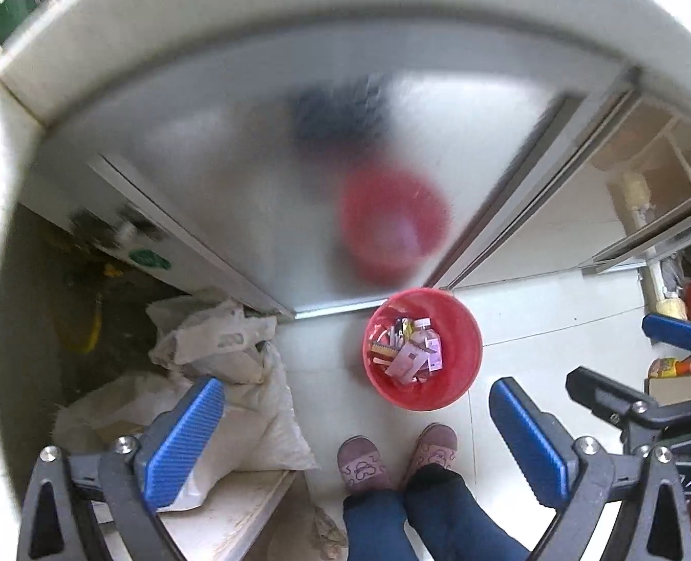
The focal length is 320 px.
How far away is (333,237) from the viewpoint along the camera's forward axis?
337 millimetres

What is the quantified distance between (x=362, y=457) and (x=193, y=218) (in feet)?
2.116

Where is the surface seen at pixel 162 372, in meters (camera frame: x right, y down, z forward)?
(-0.282, 0.138, 0.404)

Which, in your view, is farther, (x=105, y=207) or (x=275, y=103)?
(x=105, y=207)

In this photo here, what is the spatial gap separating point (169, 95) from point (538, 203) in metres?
0.370

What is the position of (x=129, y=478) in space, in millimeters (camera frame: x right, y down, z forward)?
(-56, 51, 54)

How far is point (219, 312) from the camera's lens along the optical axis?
1.623ft

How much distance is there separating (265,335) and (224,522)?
0.373 m

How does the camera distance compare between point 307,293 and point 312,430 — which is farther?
point 312,430

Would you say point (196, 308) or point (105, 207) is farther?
point (196, 308)

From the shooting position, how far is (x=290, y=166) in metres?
0.198

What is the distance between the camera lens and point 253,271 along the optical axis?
0.401m

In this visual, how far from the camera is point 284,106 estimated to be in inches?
5.44

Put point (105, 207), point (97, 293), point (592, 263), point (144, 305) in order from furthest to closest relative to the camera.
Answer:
point (592, 263), point (144, 305), point (97, 293), point (105, 207)

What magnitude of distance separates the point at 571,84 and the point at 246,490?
0.649 metres

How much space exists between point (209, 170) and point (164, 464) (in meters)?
0.171

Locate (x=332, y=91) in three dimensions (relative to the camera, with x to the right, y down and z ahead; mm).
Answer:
(-7, -93, 133)

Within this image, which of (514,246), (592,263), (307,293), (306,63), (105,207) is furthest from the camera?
(592,263)

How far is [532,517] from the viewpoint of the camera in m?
0.584

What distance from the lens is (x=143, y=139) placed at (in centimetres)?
12.9

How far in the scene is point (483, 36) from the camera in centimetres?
9.3

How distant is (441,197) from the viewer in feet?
0.907

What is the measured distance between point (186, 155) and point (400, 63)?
129 millimetres
